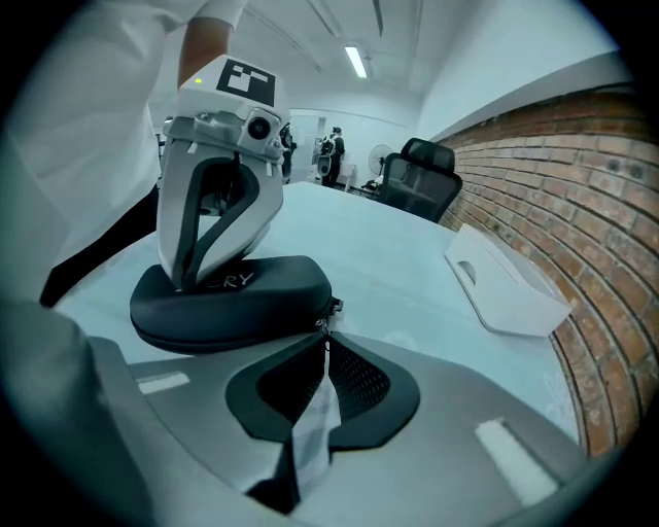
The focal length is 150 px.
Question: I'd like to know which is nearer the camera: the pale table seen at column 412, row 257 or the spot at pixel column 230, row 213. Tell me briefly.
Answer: Should be the spot at pixel column 230, row 213.

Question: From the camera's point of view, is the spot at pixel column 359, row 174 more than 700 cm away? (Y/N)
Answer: N

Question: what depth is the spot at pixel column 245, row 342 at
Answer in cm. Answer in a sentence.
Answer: It's 8.1 cm away.

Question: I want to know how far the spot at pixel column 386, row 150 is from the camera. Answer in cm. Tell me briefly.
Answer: 331.6 cm or so.

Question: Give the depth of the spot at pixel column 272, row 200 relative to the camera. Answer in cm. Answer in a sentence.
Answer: I'd say 11.9 cm.

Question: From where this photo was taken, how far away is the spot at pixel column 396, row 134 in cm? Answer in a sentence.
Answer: That's 308.1 cm.

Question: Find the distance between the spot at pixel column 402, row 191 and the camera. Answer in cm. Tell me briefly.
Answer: Roughly 91.3 cm.

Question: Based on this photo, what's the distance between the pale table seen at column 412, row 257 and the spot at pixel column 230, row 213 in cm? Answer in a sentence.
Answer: It's about 27.6 cm.

